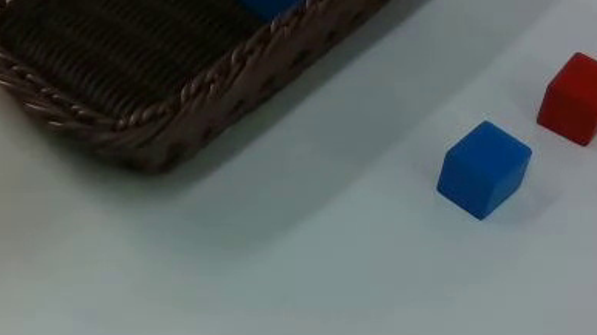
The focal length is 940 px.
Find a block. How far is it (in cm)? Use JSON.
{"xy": [582, 98], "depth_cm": 46.5}
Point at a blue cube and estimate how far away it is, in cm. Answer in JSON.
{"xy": [486, 165], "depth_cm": 44.2}
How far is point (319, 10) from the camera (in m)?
0.449
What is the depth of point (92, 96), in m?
0.506
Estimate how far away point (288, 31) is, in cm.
44.1
